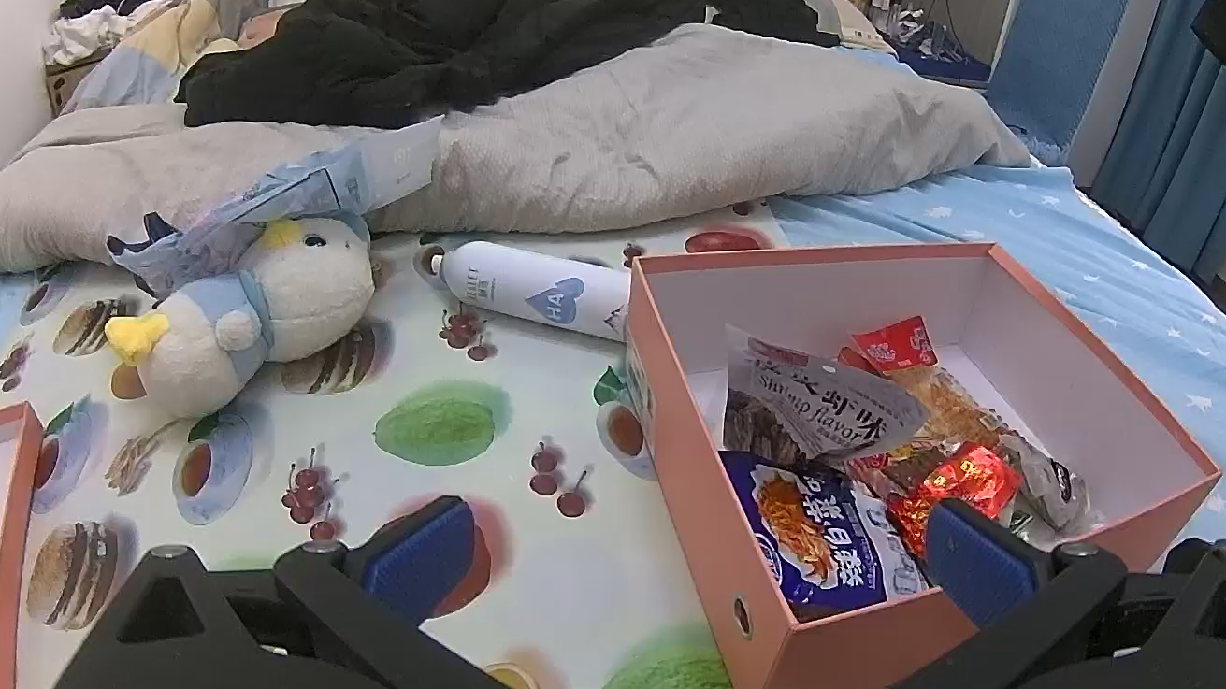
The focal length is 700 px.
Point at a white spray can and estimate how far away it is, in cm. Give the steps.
Position in the image: (503, 279)
Edges: (522, 317), (536, 252)
Apparent size = sqrt((536 - 522)^2 + (317 - 252)^2) = 66 px
Real size ≈ 5.7 cm
Depth = focal length * real size / apparent size = 700 * 5.7 / 66 = 60.5 cm
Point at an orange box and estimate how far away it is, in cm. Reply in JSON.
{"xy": [1022, 355], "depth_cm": 57.8}
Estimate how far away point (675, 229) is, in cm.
76.3
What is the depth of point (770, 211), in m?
0.820
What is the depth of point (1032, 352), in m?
0.565
